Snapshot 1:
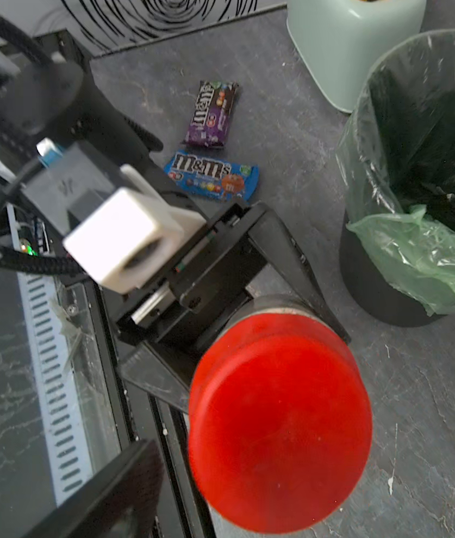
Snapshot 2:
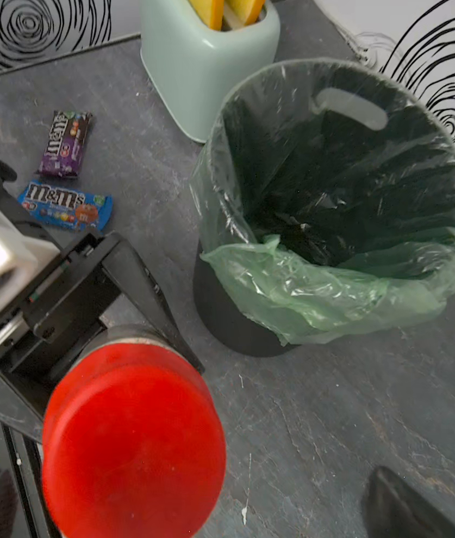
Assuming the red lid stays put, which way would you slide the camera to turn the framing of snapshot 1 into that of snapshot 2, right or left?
right
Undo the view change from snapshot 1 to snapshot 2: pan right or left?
left
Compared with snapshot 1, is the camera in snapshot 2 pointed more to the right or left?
right
